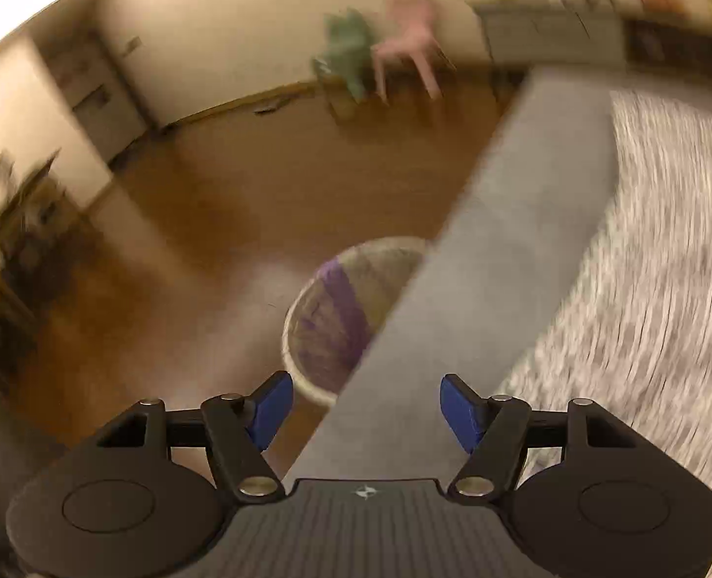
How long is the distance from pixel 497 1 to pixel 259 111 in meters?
1.873

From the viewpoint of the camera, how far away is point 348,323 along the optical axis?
0.623m

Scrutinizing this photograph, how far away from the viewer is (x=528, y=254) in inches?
10.01

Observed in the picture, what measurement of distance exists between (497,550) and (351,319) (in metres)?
0.580

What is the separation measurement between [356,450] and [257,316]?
0.931 m

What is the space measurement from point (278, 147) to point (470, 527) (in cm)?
201.7

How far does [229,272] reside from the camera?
4.132 feet

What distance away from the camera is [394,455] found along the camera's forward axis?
19.0cm

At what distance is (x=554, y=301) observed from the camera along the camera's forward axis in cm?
22.2

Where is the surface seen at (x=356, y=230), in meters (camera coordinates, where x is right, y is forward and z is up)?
(0.000, 1.167, 0.186)

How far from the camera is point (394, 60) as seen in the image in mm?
1852

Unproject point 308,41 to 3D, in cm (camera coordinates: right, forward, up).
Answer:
(-32.6, 206.8, 166.0)

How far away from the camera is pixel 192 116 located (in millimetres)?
3298

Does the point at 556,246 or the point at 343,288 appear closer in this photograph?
the point at 556,246

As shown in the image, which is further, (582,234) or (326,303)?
(326,303)

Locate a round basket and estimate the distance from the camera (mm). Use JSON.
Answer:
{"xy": [336, 318], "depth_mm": 612}

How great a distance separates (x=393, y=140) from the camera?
1.482 metres
